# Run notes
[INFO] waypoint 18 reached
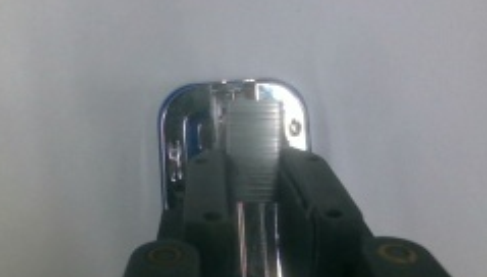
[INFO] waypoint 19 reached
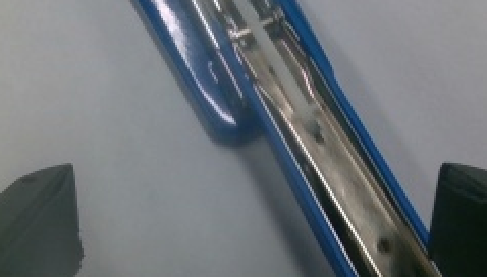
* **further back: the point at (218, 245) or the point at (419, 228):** The point at (218, 245).
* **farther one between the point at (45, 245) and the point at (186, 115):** The point at (186, 115).
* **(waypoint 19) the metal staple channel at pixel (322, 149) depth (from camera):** 12.4 centimetres.
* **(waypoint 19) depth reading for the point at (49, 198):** 7.9 centimetres.
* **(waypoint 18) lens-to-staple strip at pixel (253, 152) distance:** 10.2 centimetres.
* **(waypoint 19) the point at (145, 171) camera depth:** 15.5 centimetres.
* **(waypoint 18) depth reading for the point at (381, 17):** 18.3 centimetres.
